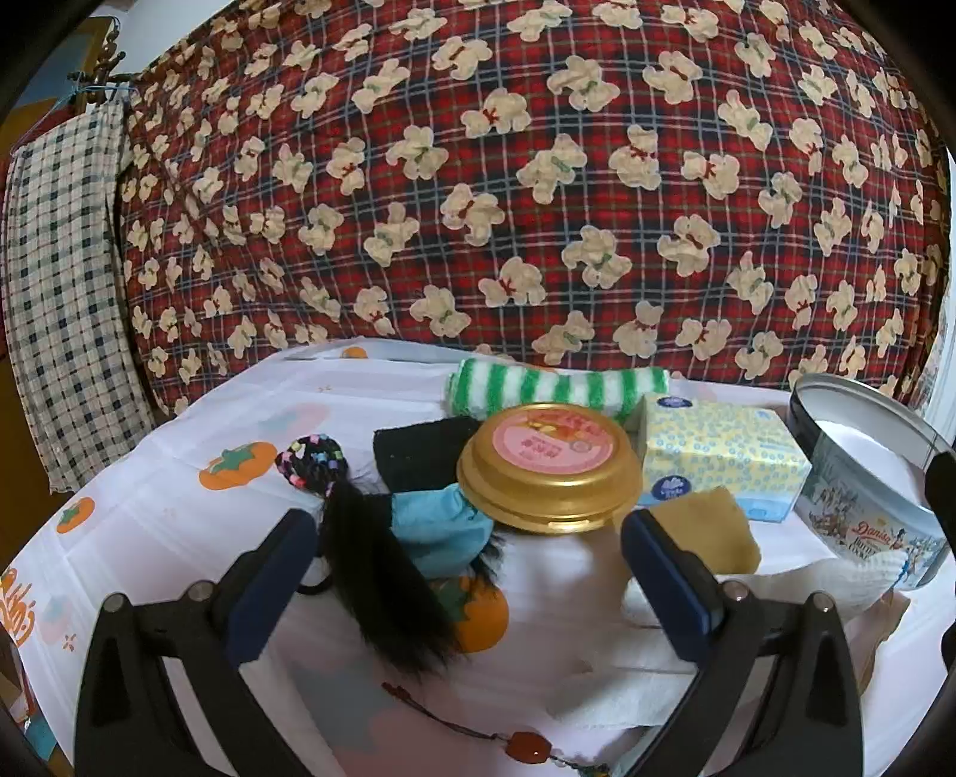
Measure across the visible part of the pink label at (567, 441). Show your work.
True span: about 7.7 cm
Edges: (492, 441), (613, 441)
Apparent span = 613 - 492 = 121 px
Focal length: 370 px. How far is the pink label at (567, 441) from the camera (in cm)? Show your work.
Depth = focal length * true span / apparent span = 370 * 7.7 / 121 = 23.5 cm
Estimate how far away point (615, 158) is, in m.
0.30
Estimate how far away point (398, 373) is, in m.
0.47
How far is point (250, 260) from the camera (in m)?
0.49
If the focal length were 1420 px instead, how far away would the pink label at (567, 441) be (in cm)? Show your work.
Depth = focal length * true span / apparent span = 1420 * 7.7 / 121 = 90.4 cm
